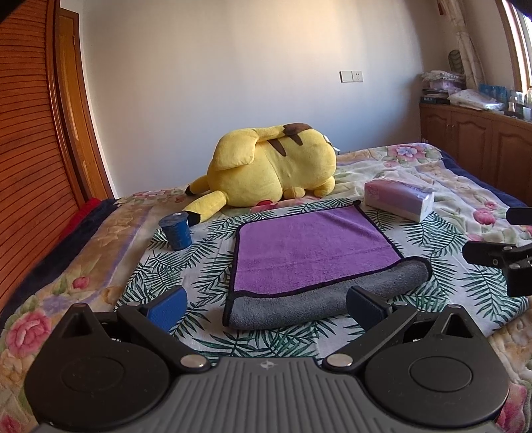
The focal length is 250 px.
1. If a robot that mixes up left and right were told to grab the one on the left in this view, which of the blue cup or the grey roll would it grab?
The grey roll.
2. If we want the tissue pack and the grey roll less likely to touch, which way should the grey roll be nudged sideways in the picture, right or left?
Left.
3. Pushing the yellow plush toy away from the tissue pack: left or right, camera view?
Left.
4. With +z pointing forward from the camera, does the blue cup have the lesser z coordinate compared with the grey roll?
No.
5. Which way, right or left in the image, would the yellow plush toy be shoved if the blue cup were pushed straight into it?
Right.
